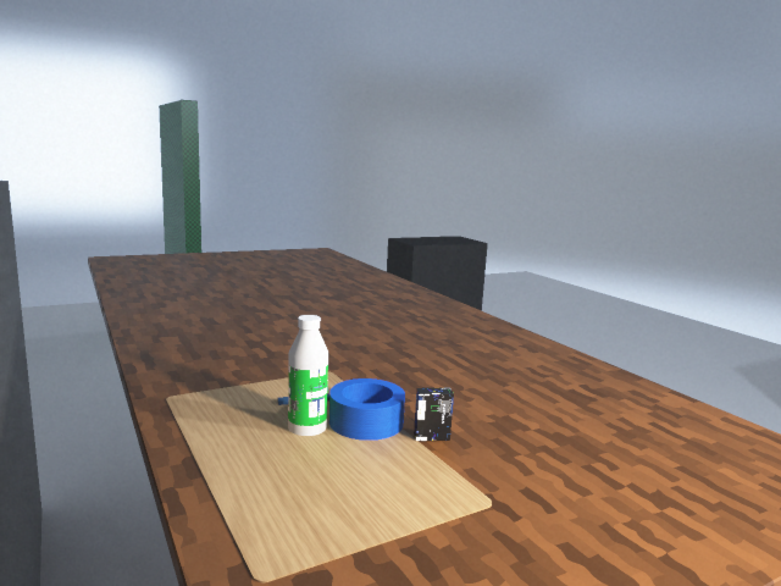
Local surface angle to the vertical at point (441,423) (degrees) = 0
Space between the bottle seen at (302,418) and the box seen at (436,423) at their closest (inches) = 5.1
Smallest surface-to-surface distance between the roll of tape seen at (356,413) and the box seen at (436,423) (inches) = 0.8
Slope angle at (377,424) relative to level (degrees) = 90
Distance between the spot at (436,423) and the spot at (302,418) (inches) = 7.5
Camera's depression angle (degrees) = 14
